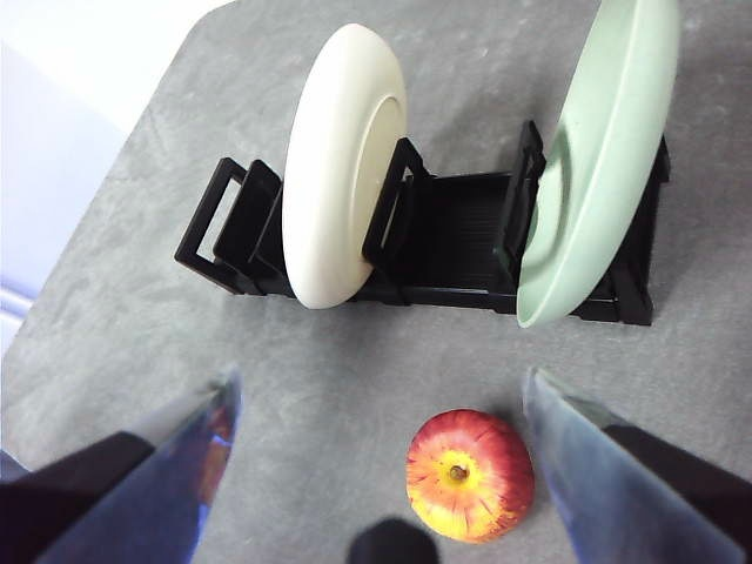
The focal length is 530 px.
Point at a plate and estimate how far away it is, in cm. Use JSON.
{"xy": [350, 118], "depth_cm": 30.5}
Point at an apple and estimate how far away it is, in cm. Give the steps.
Position in the image: (471, 482)
Opposite edges: (407, 476), (532, 476)
Size in the image = 532 − 407 = 125 px
Actual size ≈ 6.9 cm
Depth = focal length × actual size ÷ size in the image = 530 × 6.9 ÷ 125 = 29.3 cm
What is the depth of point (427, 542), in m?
0.338
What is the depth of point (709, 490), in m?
0.077
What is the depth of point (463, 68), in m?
0.529
